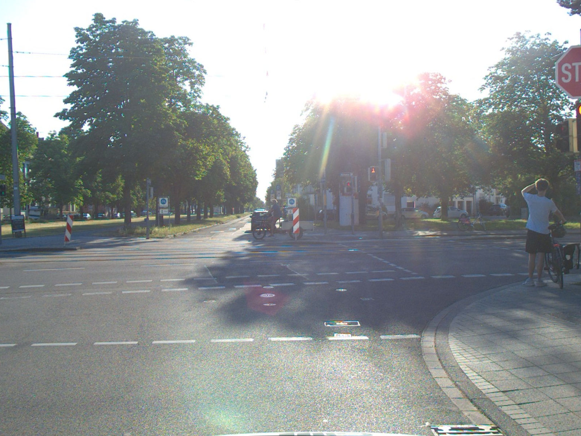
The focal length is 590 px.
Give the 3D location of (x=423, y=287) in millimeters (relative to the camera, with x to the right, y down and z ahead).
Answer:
(2562, 1267, 11234)

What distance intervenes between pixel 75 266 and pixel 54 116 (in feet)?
76.4

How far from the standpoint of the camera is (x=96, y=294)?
35.9 ft

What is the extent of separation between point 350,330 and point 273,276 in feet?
18.1

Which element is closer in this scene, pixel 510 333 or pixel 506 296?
pixel 510 333

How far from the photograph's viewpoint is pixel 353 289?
36.0 ft

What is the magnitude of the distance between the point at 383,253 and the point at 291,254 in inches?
111

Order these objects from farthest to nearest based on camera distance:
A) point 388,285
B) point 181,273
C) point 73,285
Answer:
point 181,273 > point 73,285 > point 388,285

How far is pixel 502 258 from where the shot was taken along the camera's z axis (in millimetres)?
15882

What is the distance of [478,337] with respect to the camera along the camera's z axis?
22.8ft

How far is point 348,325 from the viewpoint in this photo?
7.85 meters

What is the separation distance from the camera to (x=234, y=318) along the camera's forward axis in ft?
27.7

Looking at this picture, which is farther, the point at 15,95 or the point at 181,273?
the point at 15,95

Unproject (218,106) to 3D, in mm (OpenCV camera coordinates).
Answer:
(-6204, -9206, 50668)

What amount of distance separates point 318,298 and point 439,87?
26.7 metres

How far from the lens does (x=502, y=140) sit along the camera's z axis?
34703 mm

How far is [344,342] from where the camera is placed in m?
6.77

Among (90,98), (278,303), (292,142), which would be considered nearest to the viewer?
(278,303)

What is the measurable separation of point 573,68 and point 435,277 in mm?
4631

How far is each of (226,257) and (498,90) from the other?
25808mm

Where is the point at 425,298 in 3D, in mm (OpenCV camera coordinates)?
(2307, 1300, 9980)

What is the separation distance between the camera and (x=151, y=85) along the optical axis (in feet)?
120
